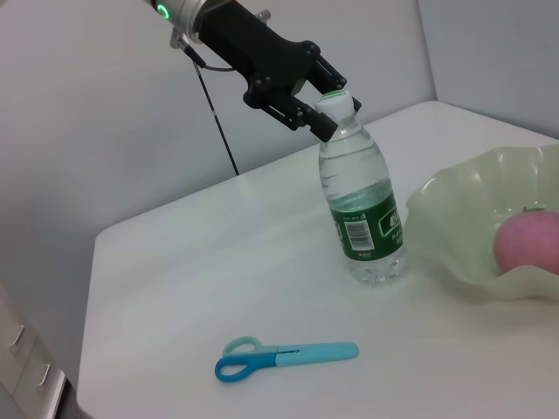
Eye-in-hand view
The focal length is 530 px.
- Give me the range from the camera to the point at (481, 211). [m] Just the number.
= 0.525
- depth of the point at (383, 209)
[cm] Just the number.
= 46.0
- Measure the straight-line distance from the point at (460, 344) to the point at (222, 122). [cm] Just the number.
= 55.6
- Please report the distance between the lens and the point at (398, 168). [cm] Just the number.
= 70.9
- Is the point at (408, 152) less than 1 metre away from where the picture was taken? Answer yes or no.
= Yes.
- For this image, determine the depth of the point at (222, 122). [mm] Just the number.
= 847
